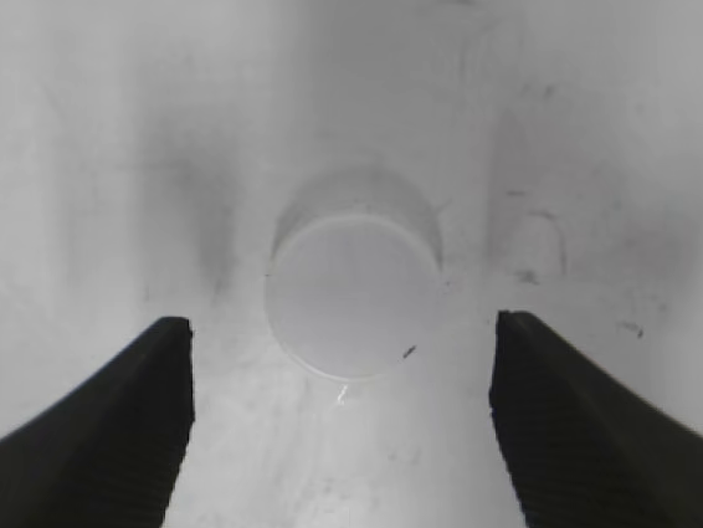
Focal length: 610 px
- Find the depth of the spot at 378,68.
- Close to 11.9 cm.
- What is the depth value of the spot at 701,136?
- It's 12.3 cm away.
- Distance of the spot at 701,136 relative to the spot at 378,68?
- ~6.6 cm
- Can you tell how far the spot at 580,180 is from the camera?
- About 12.6 cm.
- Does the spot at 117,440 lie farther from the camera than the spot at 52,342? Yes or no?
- no
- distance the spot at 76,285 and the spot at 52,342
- Around 1.5 cm, point to point.
